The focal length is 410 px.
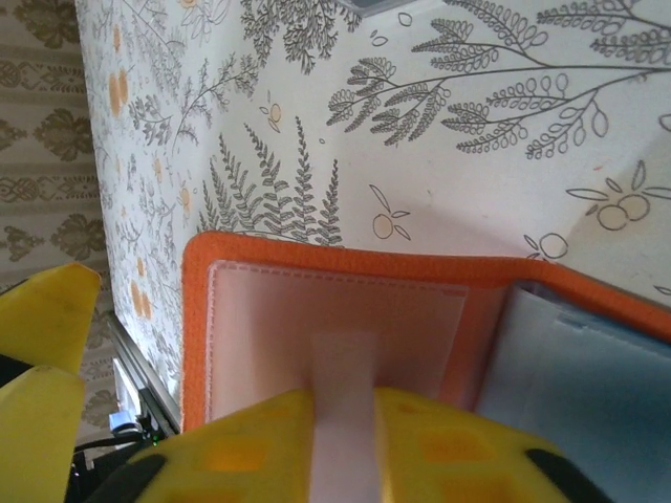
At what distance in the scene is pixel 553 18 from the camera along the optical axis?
0.081m

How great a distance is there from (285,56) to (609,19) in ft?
0.368

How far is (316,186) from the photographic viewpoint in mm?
153

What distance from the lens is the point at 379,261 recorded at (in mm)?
84

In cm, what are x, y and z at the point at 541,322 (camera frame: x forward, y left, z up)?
(8.2, -4.1, -1.4)

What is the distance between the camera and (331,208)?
0.483ft

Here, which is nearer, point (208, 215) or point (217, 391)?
point (217, 391)

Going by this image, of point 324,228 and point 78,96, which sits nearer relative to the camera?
point 324,228

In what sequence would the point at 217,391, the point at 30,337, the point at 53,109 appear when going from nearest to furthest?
the point at 217,391 → the point at 30,337 → the point at 53,109

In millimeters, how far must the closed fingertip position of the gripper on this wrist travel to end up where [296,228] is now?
89

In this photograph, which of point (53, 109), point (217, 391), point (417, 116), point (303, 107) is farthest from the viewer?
point (53, 109)

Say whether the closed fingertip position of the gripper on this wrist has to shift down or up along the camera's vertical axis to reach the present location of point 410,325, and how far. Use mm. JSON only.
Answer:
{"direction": "up", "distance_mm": 20}

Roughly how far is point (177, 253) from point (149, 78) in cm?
12.7

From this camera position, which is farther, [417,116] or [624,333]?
[417,116]

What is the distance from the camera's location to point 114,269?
513 millimetres

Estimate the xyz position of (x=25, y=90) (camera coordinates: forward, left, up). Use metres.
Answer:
(0.513, 0.397, 0.204)

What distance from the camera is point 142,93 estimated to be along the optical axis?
12.25 inches

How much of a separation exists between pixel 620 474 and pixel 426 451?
0.039 metres

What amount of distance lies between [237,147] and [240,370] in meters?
0.136

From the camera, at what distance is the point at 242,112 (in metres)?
0.189

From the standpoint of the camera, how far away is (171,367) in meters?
0.363

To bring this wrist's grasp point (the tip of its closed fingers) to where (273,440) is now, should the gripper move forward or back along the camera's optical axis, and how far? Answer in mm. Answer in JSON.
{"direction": "back", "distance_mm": 25}

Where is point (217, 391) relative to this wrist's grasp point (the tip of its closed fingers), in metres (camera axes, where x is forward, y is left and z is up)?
(-0.002, 0.028, 0.004)

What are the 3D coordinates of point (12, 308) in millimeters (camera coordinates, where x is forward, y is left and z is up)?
(192, 155, -27)

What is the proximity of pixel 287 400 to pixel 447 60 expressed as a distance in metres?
0.089

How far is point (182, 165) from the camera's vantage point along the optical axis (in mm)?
261

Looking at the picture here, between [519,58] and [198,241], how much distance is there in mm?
78
